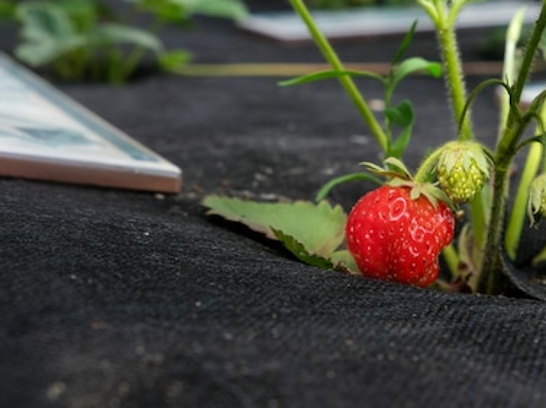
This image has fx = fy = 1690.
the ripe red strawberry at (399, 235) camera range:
50 centimeters.
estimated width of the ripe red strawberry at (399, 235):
3 centimeters.
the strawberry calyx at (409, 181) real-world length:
3 centimeters.
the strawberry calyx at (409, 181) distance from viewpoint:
51 centimeters.
